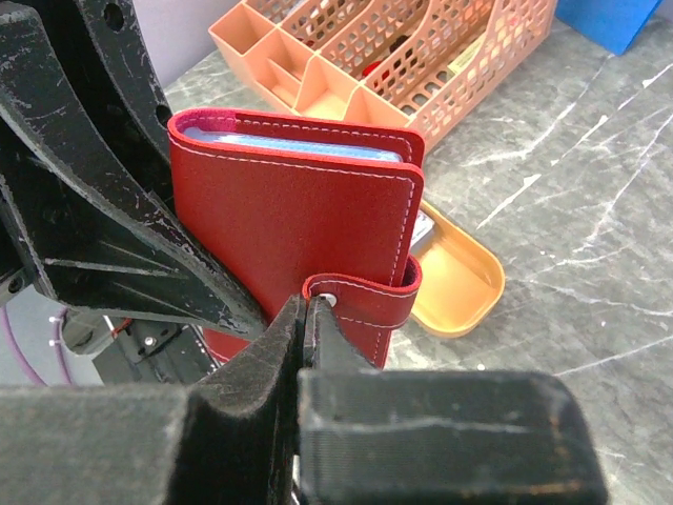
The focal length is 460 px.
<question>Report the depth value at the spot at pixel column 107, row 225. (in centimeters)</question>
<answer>approximately 15.3 cm</answer>
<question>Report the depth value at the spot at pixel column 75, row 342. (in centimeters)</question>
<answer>approximately 57.8 cm</answer>
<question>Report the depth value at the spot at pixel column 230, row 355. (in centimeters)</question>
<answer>approximately 18.5 cm</answer>
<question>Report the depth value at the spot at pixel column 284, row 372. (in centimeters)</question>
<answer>approximately 8.6 cm</answer>
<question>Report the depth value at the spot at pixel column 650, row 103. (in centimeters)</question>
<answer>approximately 54.6 cm</answer>
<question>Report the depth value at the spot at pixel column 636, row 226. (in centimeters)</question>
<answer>approximately 49.7 cm</answer>
